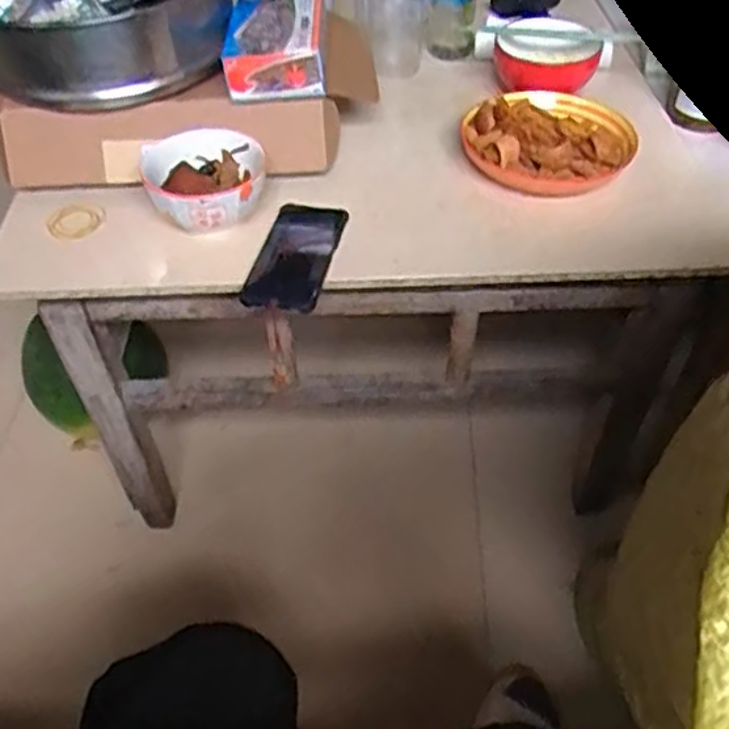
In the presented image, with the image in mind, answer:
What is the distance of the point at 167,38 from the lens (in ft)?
2.752

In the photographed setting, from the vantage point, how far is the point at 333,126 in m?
0.916

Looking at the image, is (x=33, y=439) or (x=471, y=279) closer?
(x=471, y=279)

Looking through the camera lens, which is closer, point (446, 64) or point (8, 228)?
point (8, 228)

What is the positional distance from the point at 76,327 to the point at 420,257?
1.269 feet

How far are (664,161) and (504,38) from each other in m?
0.268

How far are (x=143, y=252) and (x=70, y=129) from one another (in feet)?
0.576

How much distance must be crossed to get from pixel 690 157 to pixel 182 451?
87.3 centimetres

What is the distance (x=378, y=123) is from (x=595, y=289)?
364 millimetres

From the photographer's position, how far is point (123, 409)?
95.1 cm

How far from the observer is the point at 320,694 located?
1.023 meters

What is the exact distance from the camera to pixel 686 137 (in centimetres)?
100.8

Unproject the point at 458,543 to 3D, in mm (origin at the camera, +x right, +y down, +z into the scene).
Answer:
(138, 264, 1120)

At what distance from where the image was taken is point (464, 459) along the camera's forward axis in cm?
122.1

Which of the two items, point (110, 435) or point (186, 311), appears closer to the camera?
point (186, 311)

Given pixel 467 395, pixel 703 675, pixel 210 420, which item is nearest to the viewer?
pixel 703 675

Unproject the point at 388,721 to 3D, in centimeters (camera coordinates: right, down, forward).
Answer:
(3.2, 47.2, 100.1)

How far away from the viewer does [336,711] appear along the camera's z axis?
3.318 ft

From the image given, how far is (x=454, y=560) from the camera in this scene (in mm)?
1104

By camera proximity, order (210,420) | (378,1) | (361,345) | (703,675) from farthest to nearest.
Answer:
(361,345), (210,420), (378,1), (703,675)

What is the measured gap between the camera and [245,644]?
0.561m

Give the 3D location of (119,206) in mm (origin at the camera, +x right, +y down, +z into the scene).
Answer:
(-281, -182, 872)

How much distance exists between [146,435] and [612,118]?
0.712 meters
